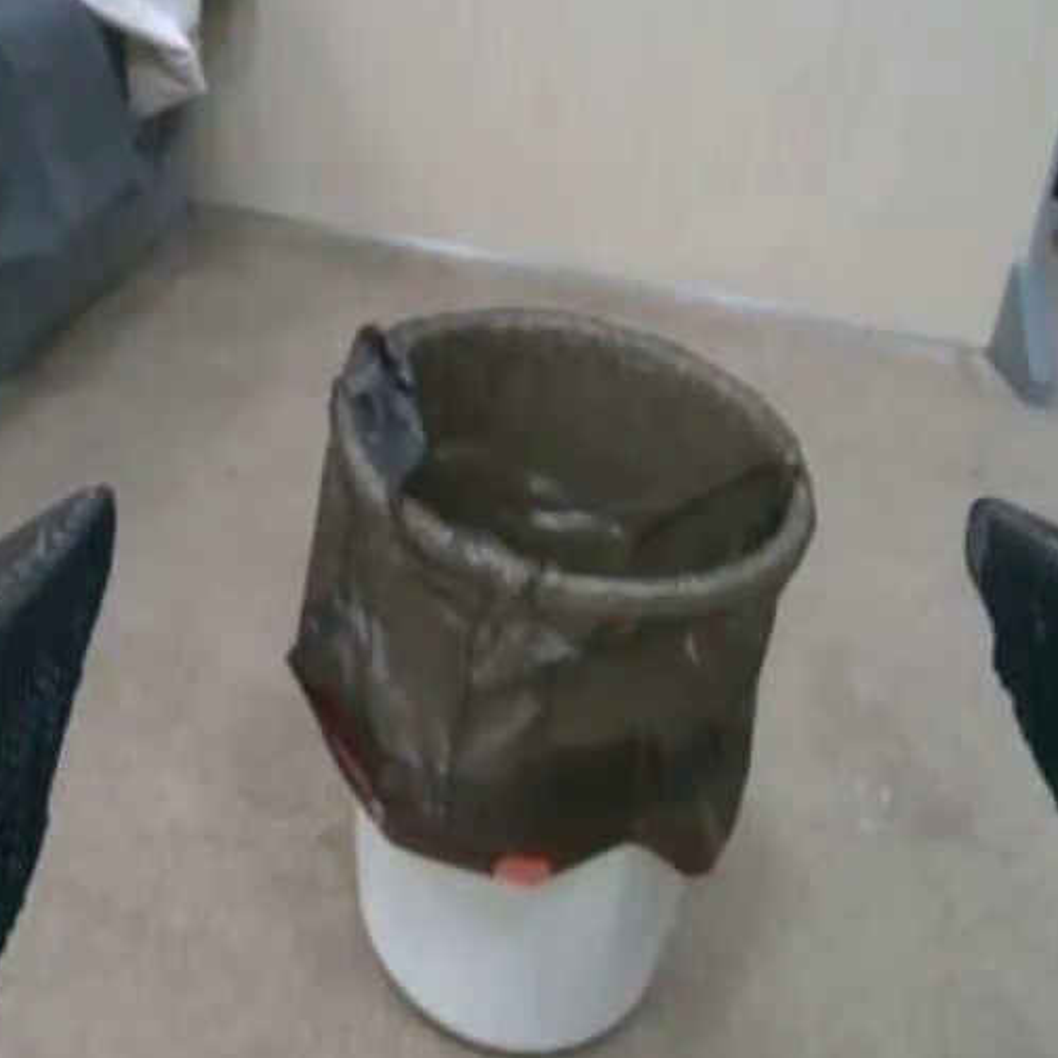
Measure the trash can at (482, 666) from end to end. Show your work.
Actual size: about 23.2 cm
Endpoints: (300, 618), (749, 737)
Apparent size = sqrt((749 - 300)^2 + (737 - 618)^2) = 465 px
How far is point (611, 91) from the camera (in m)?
1.413
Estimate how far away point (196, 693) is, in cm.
76.7
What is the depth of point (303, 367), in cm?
118.9
